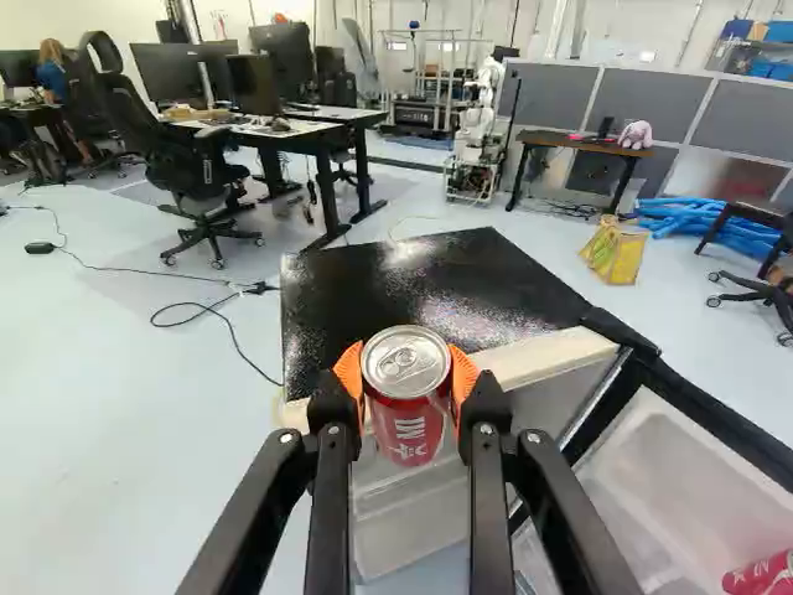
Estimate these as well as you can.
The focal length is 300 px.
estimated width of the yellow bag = 37.9 cm
